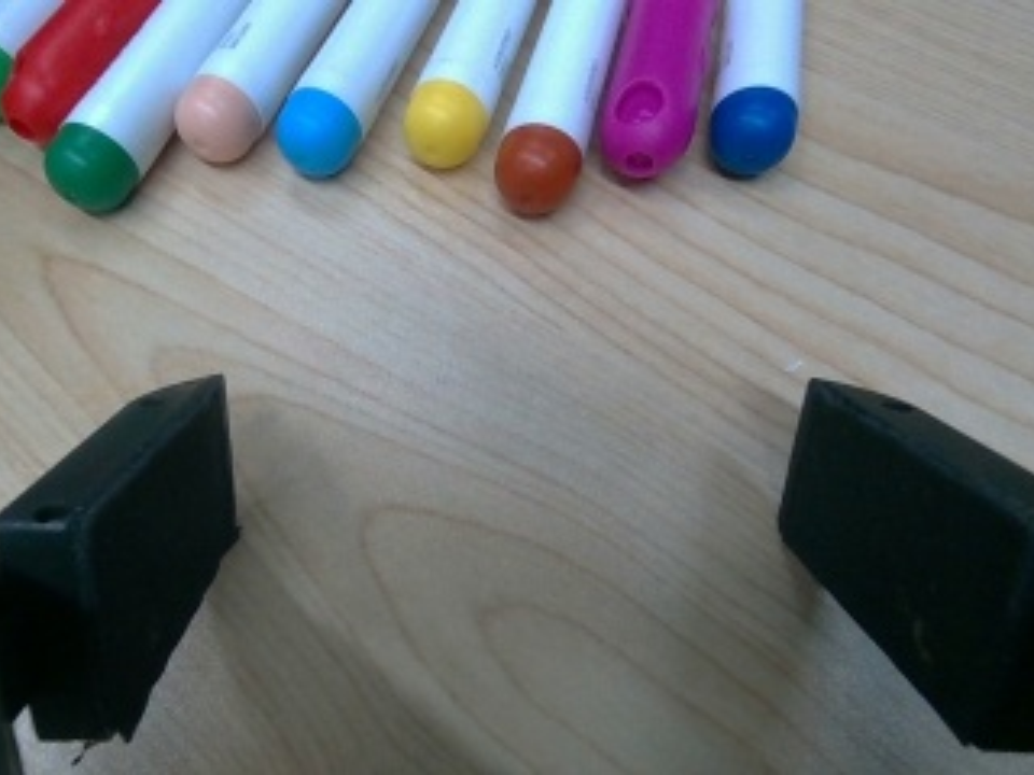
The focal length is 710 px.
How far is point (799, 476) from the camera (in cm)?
8.7
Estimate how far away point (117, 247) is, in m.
0.126
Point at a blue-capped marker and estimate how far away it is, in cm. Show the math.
Position in the image: (754, 114)
Edges: (720, 86), (800, 90)
Span in pixels = sqrt((800 - 720)^2 + (90 - 86)^2) = 80 px
Actual span: about 1.4 cm
Depth = focal length * actual span / span in pixels = 710 * 1.4 / 80 = 12.4 cm
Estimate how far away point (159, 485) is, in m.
0.071
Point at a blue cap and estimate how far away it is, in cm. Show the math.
Position in the image: (318, 121)
Edges: (288, 104), (347, 163)
Span in pixels = sqrt((347 - 288)^2 + (163 - 104)^2) = 83 px
Actual span: about 1.4 cm
Depth = focal length * actual span / span in pixels = 710 * 1.4 / 83 = 12.0 cm
